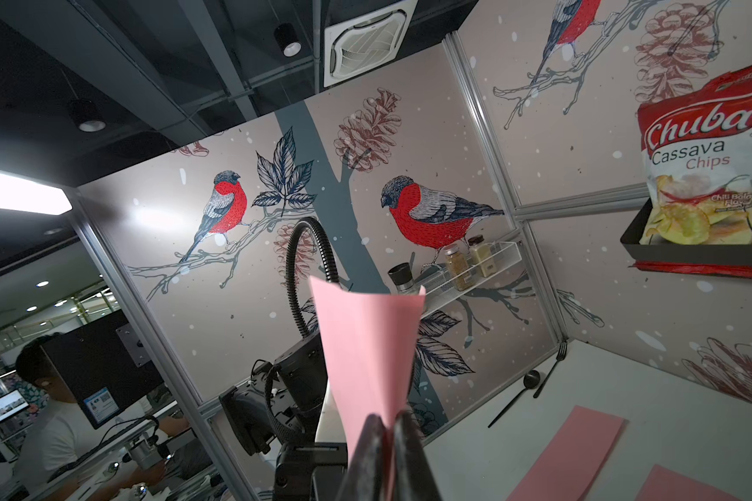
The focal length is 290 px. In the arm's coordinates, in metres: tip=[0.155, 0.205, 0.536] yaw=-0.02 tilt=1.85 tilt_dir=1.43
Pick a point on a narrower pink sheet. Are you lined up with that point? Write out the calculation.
Narrower pink sheet: at (369, 384)
Going straight down, the gripper lands at: (386, 425)
Offset right in the image ≈ 0.000 m
Offset up in the image ≈ 0.004 m
Image right, in the arm's axes = (cos(yaw), sin(yaw)) = (cos(-0.02), sin(-0.02)) = (1.000, -0.020)
Image up, in the arm's axes = (-sin(yaw), cos(yaw)) = (0.020, 1.000)
Move = offset right * image right + offset up * image up = 0.000 * (1.000, -0.020) + 0.004 * (0.020, 1.000) = (0.000, 0.004) m
Target = tip + move = (0.155, 0.205) + (0.000, 0.004) = (0.155, 0.209) m
Length of the move = sqrt(0.000^2 + 0.004^2) = 0.004 m
Lined up (within 0.02 m)? 0.004 < 0.02, so yes
